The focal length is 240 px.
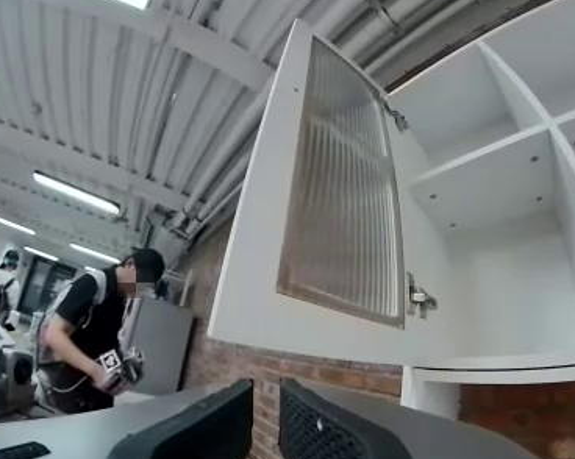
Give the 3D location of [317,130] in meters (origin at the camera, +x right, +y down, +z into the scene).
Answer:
(0.041, -0.132, 0.309)

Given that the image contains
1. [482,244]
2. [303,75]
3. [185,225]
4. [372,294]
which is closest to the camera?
[372,294]

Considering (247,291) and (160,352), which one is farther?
(160,352)

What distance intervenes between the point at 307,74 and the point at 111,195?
3.529m

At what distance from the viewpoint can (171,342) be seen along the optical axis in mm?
1732

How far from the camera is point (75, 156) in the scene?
2197 millimetres

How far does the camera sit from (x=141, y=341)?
5.159 ft

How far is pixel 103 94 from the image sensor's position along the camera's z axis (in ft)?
5.244

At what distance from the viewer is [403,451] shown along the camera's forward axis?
46 mm

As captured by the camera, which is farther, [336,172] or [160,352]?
[160,352]

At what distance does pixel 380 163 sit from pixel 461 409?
0.564m

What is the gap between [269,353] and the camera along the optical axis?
102.0 centimetres

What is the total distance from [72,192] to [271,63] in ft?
8.895

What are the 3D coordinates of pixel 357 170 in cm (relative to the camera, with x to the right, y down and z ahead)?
(9.9, -8.4, 33.6)

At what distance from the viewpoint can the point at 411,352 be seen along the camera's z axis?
0.944 feet

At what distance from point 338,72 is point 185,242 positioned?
321.7 cm

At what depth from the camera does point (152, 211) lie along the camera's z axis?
3.104m

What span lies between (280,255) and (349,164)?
0.621ft

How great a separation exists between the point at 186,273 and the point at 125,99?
2.097m

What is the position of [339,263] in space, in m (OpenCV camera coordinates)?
(0.057, 0.035, 0.251)

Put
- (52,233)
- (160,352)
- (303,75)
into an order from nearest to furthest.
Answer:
(303,75), (160,352), (52,233)

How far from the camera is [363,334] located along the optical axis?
237mm

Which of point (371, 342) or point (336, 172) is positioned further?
point (336, 172)
